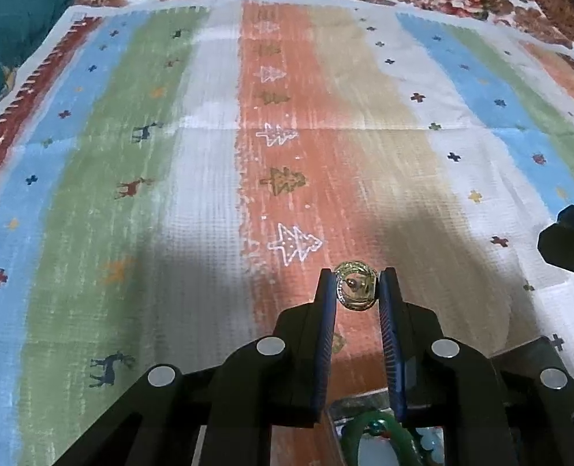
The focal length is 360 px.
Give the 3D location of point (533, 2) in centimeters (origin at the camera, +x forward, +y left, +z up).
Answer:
(74.9, -75.9, 73.8)

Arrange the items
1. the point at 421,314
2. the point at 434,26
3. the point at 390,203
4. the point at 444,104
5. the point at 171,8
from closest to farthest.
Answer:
1. the point at 421,314
2. the point at 390,203
3. the point at 444,104
4. the point at 171,8
5. the point at 434,26

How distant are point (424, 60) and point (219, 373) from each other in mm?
580

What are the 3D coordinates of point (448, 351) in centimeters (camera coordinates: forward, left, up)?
(7.2, -3.6, -2.8)

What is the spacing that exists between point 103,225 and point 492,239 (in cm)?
35.1

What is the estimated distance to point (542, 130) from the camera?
0.410 metres

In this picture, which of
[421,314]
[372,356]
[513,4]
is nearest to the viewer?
[421,314]

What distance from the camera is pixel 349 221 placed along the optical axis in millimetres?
298

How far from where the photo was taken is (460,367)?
67mm

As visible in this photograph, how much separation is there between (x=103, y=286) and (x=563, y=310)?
14.93 inches

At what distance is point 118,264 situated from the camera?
259 mm

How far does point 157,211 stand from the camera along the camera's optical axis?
0.291 m

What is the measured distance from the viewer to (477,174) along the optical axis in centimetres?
34.3

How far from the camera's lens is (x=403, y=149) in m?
0.361

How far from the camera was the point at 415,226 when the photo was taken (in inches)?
11.80

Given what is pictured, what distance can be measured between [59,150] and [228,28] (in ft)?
1.116

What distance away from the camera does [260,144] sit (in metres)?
0.350

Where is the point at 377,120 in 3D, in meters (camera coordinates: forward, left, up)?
(0.390, -0.104, 0.131)

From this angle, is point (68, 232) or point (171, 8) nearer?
point (68, 232)

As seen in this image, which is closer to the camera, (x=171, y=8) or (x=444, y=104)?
(x=444, y=104)

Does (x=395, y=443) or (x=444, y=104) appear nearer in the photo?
(x=395, y=443)

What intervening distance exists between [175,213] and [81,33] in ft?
1.663

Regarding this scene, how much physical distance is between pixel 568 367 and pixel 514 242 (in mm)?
134
